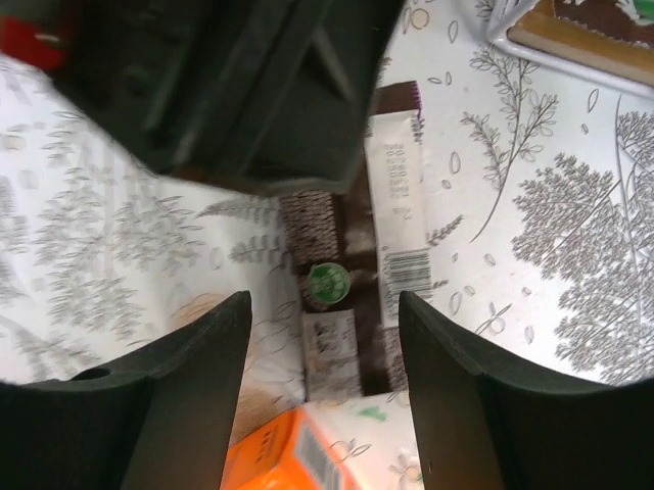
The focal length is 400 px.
Point (366, 454) — depth (cm)? Reply in plain English. Point (366, 454) has a depth from the camera of 18.6 centimetres.
Is point (372, 249) at less than 20 centimetres from the camera? (Y/N) Y
How far is point (211, 364) from where the picture was taken (cm)? Reply in plain English. Point (211, 364) appears at a camera distance of 9.9 centimetres.
How far is point (606, 181) from me, looking through this camera (cm)? Reply in plain English. The depth of point (606, 181) is 16.4 centimetres.
Distance, point (211, 364) to point (366, 454) (cm)? Reply in plain English. Going straight from point (211, 364) to point (366, 454) covers 12.0 centimetres.
Judge whether point (525, 18) lies more than 30 centimetres away from the camera. (Y/N) N
